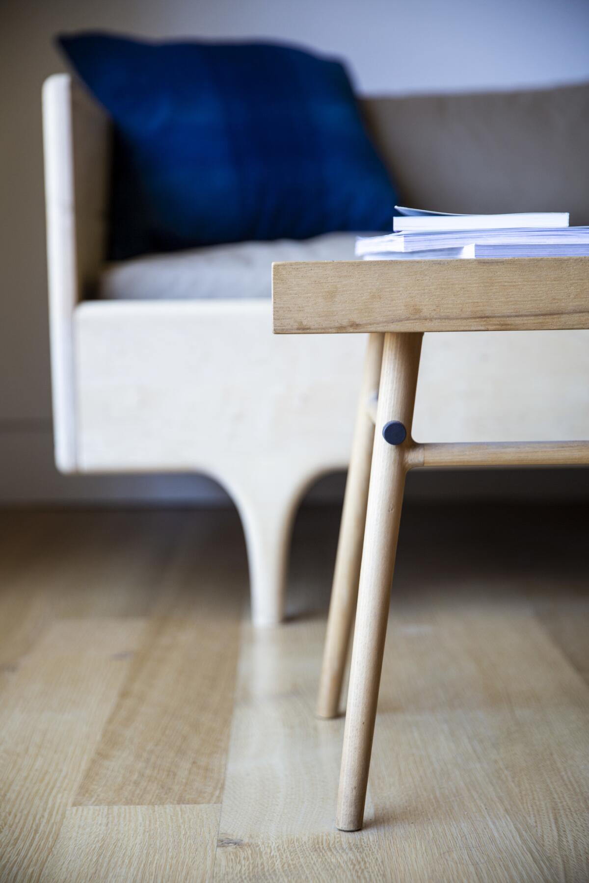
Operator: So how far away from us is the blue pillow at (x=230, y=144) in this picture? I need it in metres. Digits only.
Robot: 1.62
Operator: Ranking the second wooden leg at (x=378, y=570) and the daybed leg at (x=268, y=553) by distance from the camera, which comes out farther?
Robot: daybed leg
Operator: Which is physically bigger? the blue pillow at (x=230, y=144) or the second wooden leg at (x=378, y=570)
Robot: blue pillow
